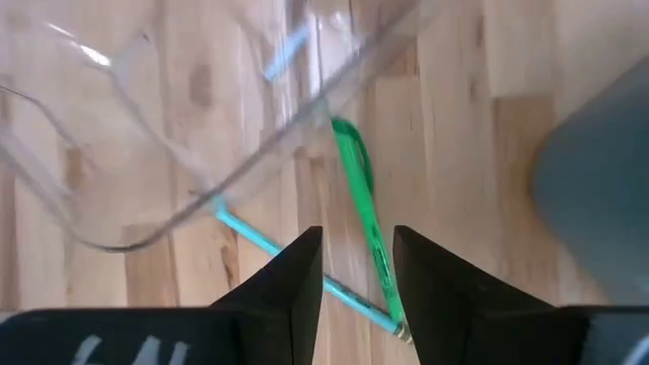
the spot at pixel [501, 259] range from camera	8 inches
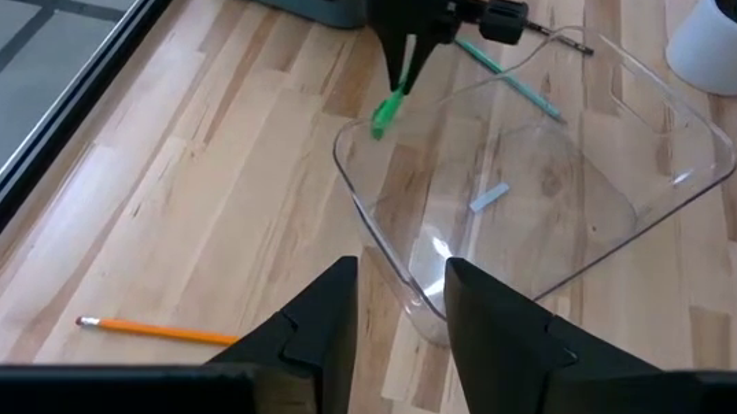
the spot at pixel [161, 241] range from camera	15 inches
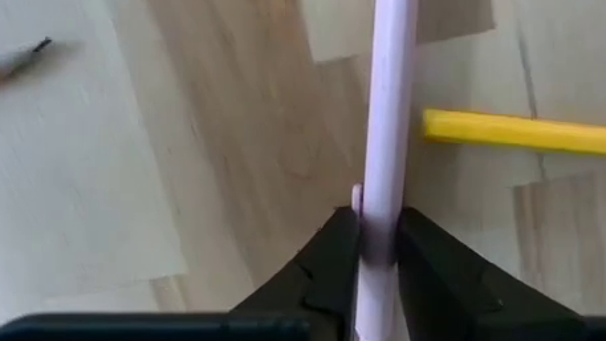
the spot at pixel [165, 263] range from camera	5 inches
